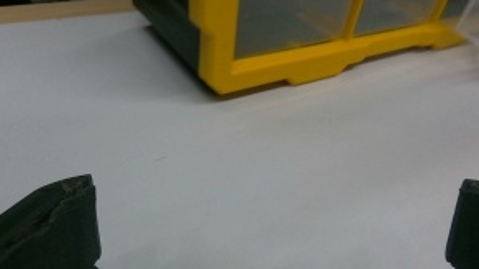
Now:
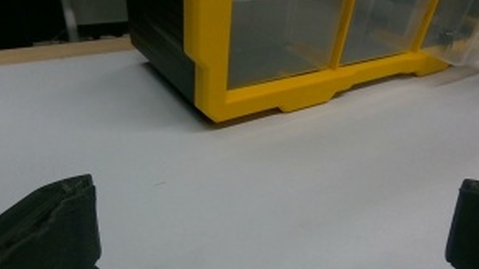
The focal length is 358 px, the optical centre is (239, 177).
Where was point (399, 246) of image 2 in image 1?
[405, 232]
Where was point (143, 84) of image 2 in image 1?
[145, 50]
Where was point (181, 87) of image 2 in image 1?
[185, 55]
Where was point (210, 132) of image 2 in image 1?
[215, 104]
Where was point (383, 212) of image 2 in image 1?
[390, 195]
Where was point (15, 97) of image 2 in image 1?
[10, 60]
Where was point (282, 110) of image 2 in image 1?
[290, 83]
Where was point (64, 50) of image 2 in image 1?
[63, 8]
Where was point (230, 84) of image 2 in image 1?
[237, 54]
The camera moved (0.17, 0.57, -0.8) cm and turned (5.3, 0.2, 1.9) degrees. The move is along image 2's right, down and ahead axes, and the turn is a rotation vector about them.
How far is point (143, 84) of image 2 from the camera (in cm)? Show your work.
Match in image 1: (145, 50)
Lens distortion: small
Without the rotation = (145, 50) rotated by (-5.3, -0.2, -1.9) degrees = (143, 89)
Shift in y = 89 - 84 = 5 px, too small to triangulate
Depth: about 32.2 cm
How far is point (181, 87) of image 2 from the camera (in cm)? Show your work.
Match in image 1: (185, 55)
Lens distortion: small
Without the rotation = (185, 55) rotated by (-5.3, -0.2, -1.9) degrees = (182, 93)
Shift in y = 93 - 87 = 6 px, too small to triangulate
Depth: about 27.9 cm
